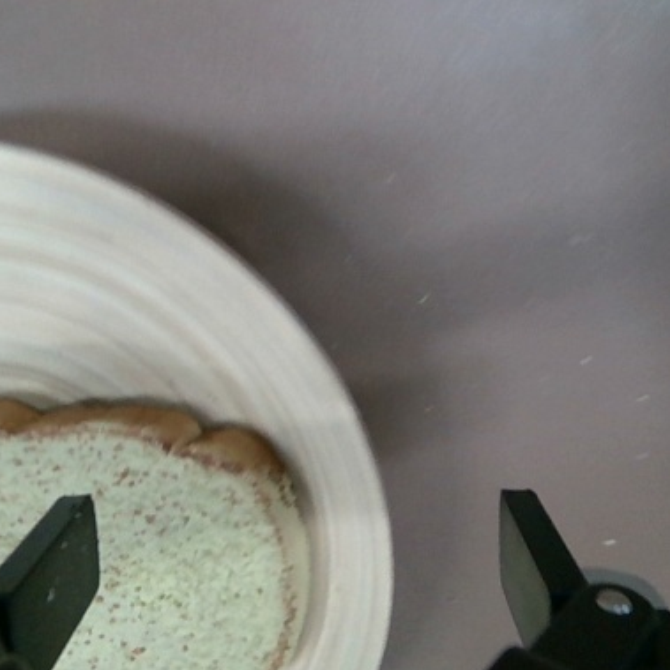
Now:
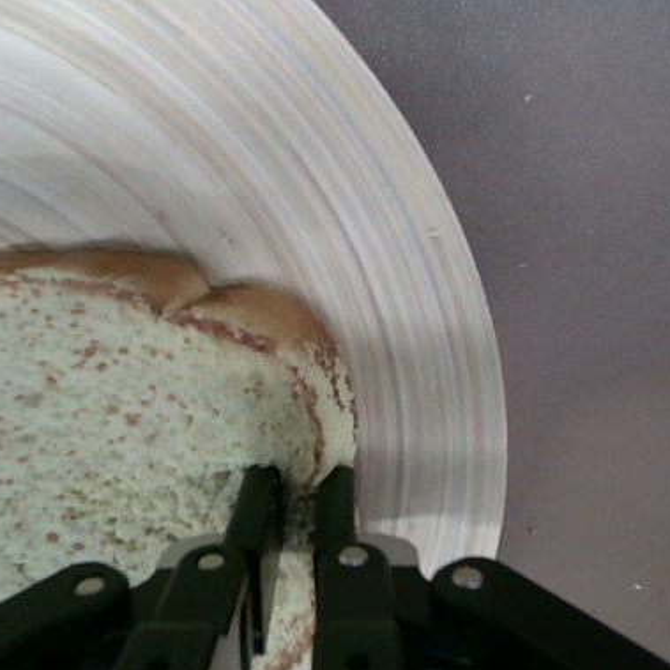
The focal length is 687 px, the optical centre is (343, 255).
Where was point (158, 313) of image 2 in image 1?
[167, 450]
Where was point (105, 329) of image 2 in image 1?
[134, 460]
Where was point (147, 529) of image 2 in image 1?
[160, 595]
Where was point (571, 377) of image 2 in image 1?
[469, 488]
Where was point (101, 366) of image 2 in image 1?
[131, 484]
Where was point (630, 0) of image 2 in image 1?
[484, 233]
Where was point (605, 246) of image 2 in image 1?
[484, 395]
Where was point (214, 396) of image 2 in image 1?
[203, 503]
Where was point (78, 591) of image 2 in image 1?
on the gripper
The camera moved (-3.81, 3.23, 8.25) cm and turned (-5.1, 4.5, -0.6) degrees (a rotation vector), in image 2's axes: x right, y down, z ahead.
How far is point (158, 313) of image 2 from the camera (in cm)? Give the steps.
In image 1: (167, 450)
Lens distortion: small
Without the rotation = (167, 450) rotated by (5.1, -4.5, 0.6) degrees = (111, 387)
Disparity in y = 387 - 313 = 74 px
Pixels from centre = 387 - 255 = 132 px
Depth = (focal length × move down - pixels from centre × move ahead) / disparity = (687 × 3.23 - 132 × 8.25) / 74 = (2219.01 - 1089) / 74 = 1130.01 / 74 = 15.3 cm
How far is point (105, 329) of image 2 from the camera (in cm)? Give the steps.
In image 1: (134, 460)
Lens distortion: small
Without the rotation = (134, 460) rotated by (5.1, -4.5, 0.6) degrees = (77, 397)
Disparity in y = 397 - 329 = 68 px
Pixels from centre = 397 - 255 = 142 px
Depth = (focal length × move down - pixels from centre × move ahead) / disparity = (687 × 3.23 - 142 × 8.25) / 68 = (2219.01 - 1171.5) / 68 = 1047.51 / 68 = 15.4 cm
